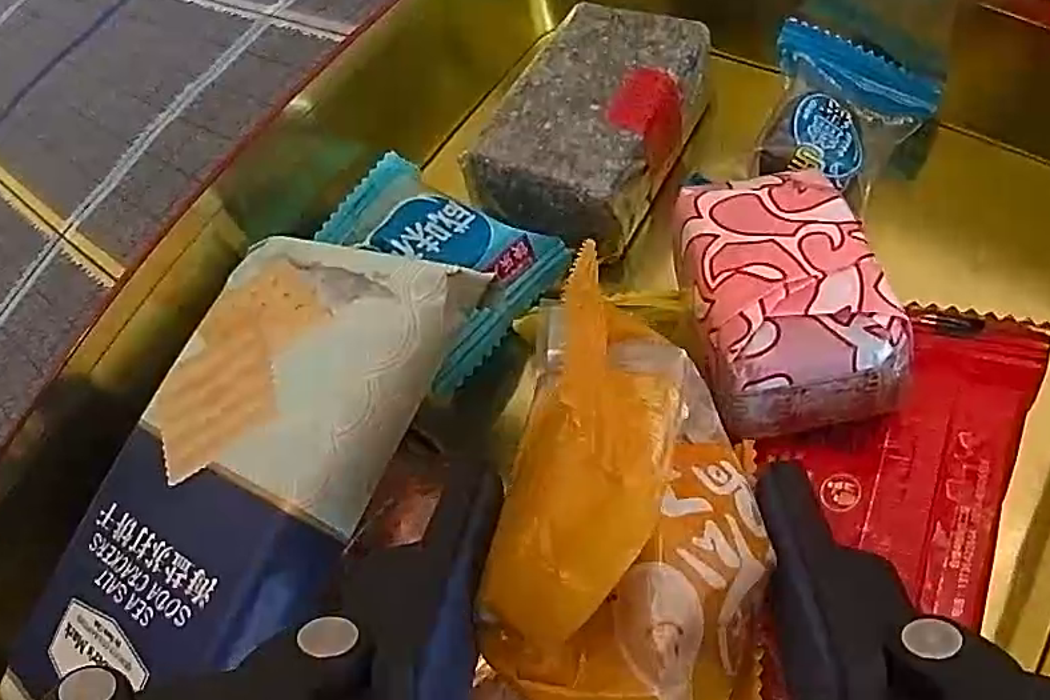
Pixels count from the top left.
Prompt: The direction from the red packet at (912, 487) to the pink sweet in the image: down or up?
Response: up

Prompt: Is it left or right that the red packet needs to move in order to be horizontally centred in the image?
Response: left

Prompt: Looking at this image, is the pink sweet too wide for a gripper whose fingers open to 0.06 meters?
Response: nope

